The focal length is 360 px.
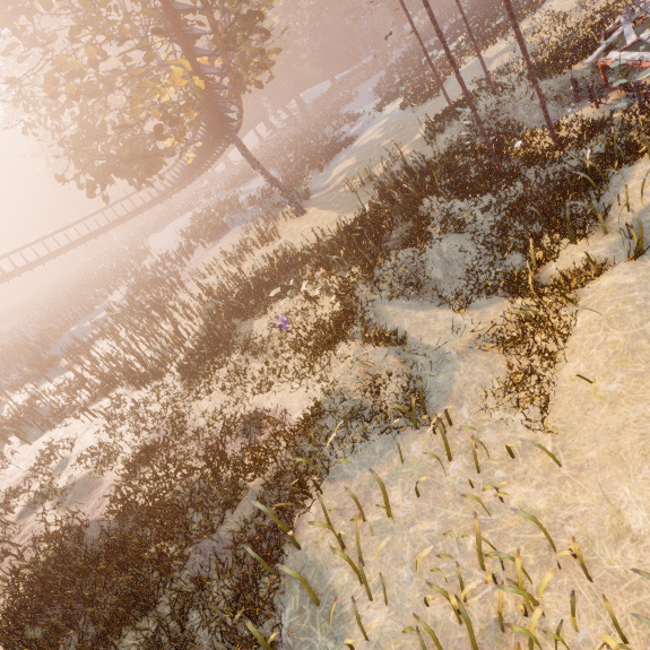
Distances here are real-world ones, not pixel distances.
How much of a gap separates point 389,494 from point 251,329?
31.8 feet

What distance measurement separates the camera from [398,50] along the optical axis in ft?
215

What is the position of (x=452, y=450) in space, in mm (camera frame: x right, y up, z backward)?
(2724, -2653, -7658)

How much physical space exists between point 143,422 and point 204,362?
296 centimetres

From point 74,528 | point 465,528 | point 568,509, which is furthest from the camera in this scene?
point 74,528

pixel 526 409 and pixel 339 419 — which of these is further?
pixel 339 419

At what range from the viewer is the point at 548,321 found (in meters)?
8.09

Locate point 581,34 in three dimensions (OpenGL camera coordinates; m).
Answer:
(12.67, 14.33, -17.01)

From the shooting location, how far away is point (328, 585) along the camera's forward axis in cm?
629

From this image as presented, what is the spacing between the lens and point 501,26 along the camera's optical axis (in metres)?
26.2

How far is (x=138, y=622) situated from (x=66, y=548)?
4.39 meters

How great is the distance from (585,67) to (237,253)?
1936cm

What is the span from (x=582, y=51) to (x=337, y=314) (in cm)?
1654

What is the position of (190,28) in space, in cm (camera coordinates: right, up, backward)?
(-540, 1196, -1446)

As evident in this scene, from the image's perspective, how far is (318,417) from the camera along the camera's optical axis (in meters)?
9.28

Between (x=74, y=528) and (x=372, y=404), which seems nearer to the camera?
(x=372, y=404)

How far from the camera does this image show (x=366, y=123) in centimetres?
3490

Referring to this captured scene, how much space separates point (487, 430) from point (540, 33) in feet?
88.0

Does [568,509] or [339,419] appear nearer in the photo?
[568,509]

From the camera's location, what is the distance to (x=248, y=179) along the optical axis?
45.5 metres

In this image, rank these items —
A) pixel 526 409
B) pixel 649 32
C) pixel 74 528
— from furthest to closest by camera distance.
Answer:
pixel 649 32 → pixel 74 528 → pixel 526 409

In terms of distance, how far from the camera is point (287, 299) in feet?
42.6

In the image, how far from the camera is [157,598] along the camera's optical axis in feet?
25.0
